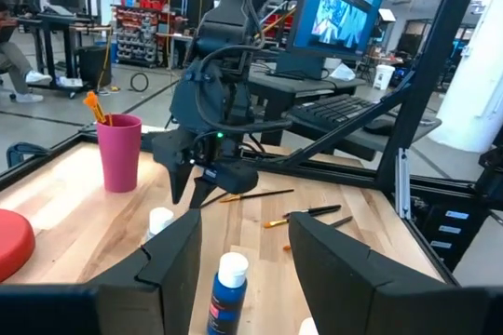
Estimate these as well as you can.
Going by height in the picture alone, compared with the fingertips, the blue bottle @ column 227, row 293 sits lower.
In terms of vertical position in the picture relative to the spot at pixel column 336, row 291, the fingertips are further up.
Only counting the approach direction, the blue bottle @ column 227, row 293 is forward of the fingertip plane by 13.2 cm.
